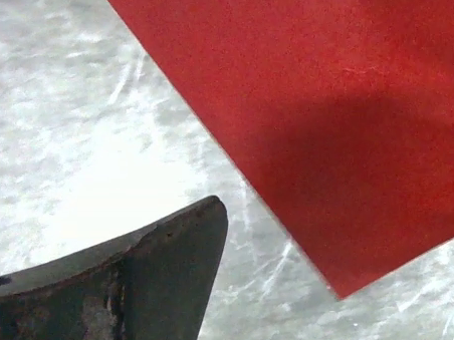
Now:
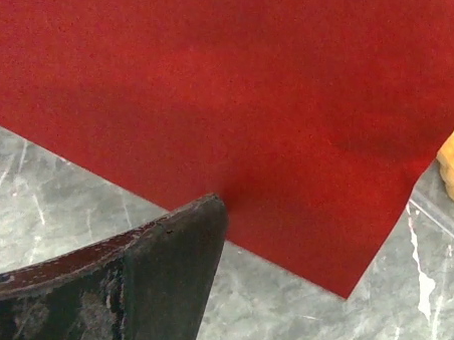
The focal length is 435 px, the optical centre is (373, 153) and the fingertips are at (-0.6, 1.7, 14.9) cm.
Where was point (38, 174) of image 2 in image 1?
[154, 90]
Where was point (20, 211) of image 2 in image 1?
[136, 128]
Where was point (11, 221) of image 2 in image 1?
[128, 138]
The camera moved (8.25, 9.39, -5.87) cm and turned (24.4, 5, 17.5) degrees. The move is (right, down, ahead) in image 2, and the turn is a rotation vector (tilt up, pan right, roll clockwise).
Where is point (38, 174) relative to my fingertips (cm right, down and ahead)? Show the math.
Match in image 1: (154, 90)
Lens distortion: small
With the camera's turn undone = (154, 90) rotated by (-24.4, -5, -17.5) degrees = (108, 364)
Parallax in y = 364 - 174 = 190 px
Pixels from centre = 364 - 153 = 211 px
Depth = (focal length * move down - pixels from centre * move ahead) / parallax = (435 * 9.39 - 211 * (-5.87)) / 190 = (4084.65 - (-1238.57)) / 190 = 5323.22 / 190 = 28.0 cm
Right of the camera ~ -21.9 cm
Down from the camera ~ 1.4 cm
From the fingertips = (right, down, depth) - fingertips = (-21.9, 1.4, 28.0) - (-0.6, 1.7, 14.9) = (-21.3, -0.3, 13.1) cm
Would the fingertips close on that exact spot? no
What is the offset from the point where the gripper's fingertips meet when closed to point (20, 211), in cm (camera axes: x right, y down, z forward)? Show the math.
Match in image 1: (136, 128)
Lens distortion: small
With the camera's turn undone = (136, 128) rotated by (-24.4, -5, -17.5) degrees = (89, 418)
Parallax in y = 418 - 211 = 207 px
Pixels from centre = 418 - 153 = 265 px
Depth = (focal length * move down - pixels from centre * move ahead) / parallax = (435 * 9.39 - 265 * (-5.87)) / 207 = (4084.65 - (-1555.55)) / 207 = 5640.2 / 207 = 27.2 cm
Right of the camera ~ -22.4 cm
Down from the camera ~ 3.7 cm
From the fingertips = (right, down, depth) - fingertips = (-22.4, 3.7, 27.2) - (-0.6, 1.7, 14.9) = (-21.8, 2.0, 12.3) cm
Would the fingertips close on that exact spot? no
